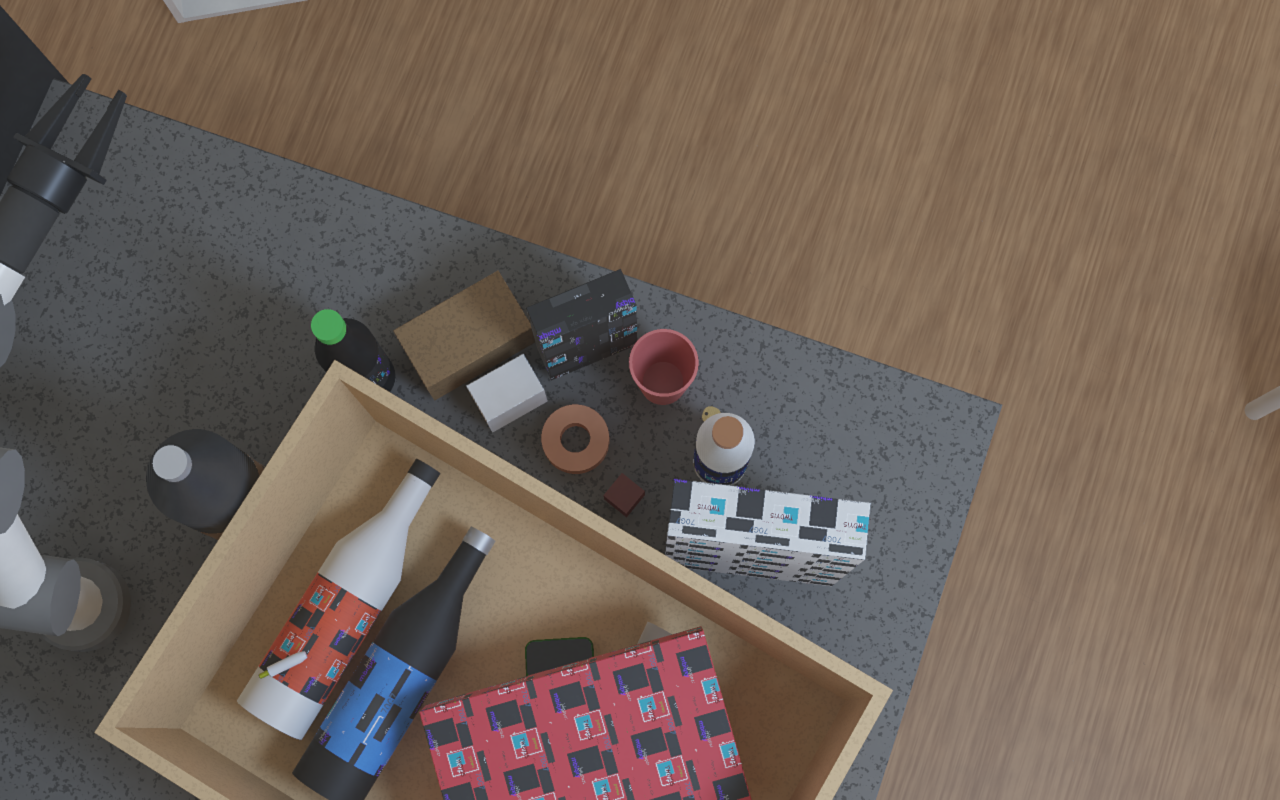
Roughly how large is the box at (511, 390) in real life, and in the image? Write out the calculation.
Physical span ≈ 6.7 cm
Edges: (479, 409), (535, 377)
Apparent span = √((535 − 479)² + (409 − 377)²) = 64 px
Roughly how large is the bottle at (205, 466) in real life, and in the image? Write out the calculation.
Physical span ≈ 8.5 cm
Edges: (172, 518), (223, 438)
Apparent span = √((223 − 172)² + (518 − 438)²) = 95 px
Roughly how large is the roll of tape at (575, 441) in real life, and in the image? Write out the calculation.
Physical span ≈ 7.2 cm
Edges: (575, 405), (575, 473)
Apparent span = 473 − 405 = 68 px
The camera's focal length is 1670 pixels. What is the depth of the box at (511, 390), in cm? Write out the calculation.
Distance = focal length × physical span ÷ apparent span = 1670 × 6.7 ÷ 64 = 174.8 cm
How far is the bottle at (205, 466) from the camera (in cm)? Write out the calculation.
Distance = focal length × physical span ÷ apparent span = 1670 × 8.5 ÷ 95 = 149.4 cm
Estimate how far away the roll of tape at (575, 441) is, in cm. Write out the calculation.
Distance = focal length × physical span ÷ apparent span = 1670 × 7.2 ÷ 68 = 176.8 cm
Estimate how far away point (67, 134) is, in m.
1.846
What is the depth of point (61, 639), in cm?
170.2
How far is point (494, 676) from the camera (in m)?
1.724
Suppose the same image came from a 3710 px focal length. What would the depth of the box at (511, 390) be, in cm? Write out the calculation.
Distance = focal length × physical span ÷ apparent span = 3710 × 6.7 ÷ 64 = 388.4 cm
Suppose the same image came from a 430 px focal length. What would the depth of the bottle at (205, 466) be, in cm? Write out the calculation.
Distance = focal length × physical span ÷ apparent span = 430 × 8.5 ÷ 95 = 38.5 cm
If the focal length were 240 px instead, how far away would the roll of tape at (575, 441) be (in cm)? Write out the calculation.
Distance = focal length × physical span ÷ apparent span = 240 × 7.2 ÷ 68 = 25.4 cm
